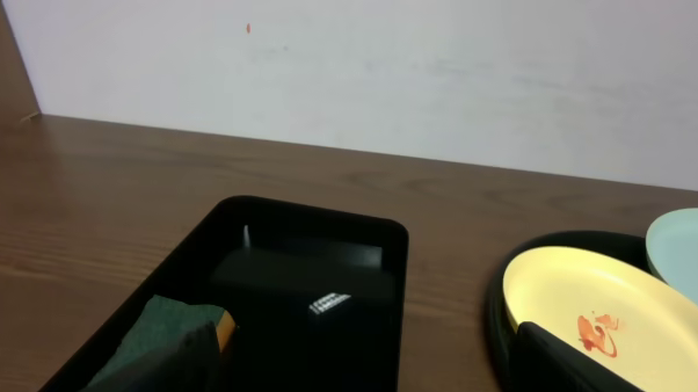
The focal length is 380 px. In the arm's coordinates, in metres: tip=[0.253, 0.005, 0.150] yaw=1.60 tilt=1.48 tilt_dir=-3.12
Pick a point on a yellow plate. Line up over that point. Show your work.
Yellow plate: pixel (612, 331)
Where the gripper would land: below the picture
Error right in the picture ≈ 0.234 m
Error up in the picture ≈ 0.158 m
Picture right, in the arm's axes = (cos(yaw), sin(yaw)) = (cos(1.60), sin(1.60)) = (-0.029, 1.000)
Picture up, in the arm's axes = (-sin(yaw), cos(yaw)) = (-1.000, -0.029)
Move = error right × picture right + error up × picture up = 0.234 × (-0.029, 1.000) + 0.158 × (-1.000, -0.029) = (-0.165, 0.229) m
Goal = tip + move = (0.253, 0.005) + (-0.165, 0.229) = (0.088, 0.234) m
Length of the move = √((-0.165)² + 0.229²) = 0.282 m
Lined up before the move (within 0.02 m)? 0.282 ≥ 0.02, so no
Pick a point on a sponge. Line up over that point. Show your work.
Sponge: pixel (167, 325)
Where the gripper would land: below the picture
Error right in the picture ≈ -0.117 m
Error up in the picture ≈ 0.109 m
Picture right, in the arm's axes = (cos(yaw), sin(yaw)) = (cos(1.60), sin(1.60)) = (-0.029, 1.000)
Picture up, in the arm's axes = (-sin(yaw), cos(yaw)) = (-1.000, -0.029)
Move = error right × picture right + error up × picture up = -0.117 × (-0.029, 1.000) + 0.109 × (-1.000, -0.029) = (-0.106, -0.120) m
Goal = tip + move = (0.253, 0.005) + (-0.106, -0.120) = (0.147, -0.115) m
Length of the move = √((-0.106)² + (-0.120)²) = 0.160 m
Lined up before the move (within 0.02 m)? 0.160 ≥ 0.02, so no
